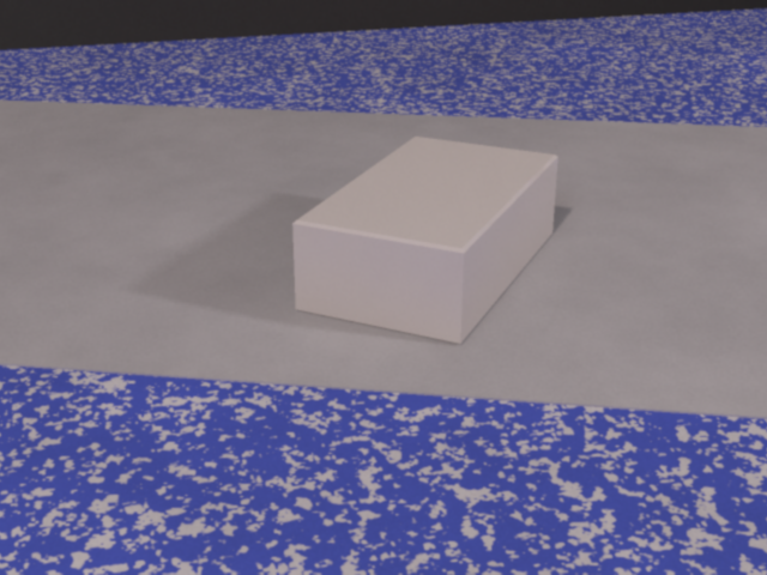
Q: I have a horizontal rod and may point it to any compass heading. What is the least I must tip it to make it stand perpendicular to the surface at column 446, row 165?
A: 90°
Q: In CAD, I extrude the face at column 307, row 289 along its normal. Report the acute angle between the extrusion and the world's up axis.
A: 90°
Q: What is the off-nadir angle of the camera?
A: 65°
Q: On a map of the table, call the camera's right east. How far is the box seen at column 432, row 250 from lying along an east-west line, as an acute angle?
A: 66°
